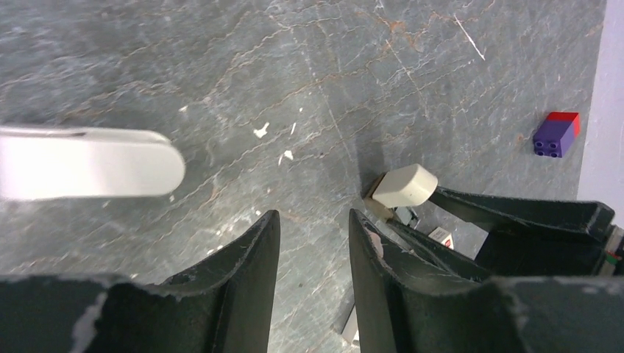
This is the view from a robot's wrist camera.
- What's the range from the camera to the point at (460, 56) in centimeters?
- 29 centimetres
- If I drew a straight line from the point at (474, 114) to the point at (9, 120), how long would it be in centimeters?
- 35 centimetres
- Estimate the distance between the camera and the point at (474, 114). I need it in centimeters.
- 33 centimetres
- The point at (140, 265) is how far from the point at (460, 56) in centimeters?
- 30 centimetres
- whats closer to the camera the point at (9, 120) or the point at (140, 265)
- The point at (9, 120)
- What's the distance to the point at (229, 159) from the camera position in centimeters?
- 19 centimetres
- distance from the point at (229, 159) to the point at (212, 123) in centimeters?
- 2 centimetres
- From this vantage point, how far off is the point at (43, 203) in centimeters?
- 14 centimetres
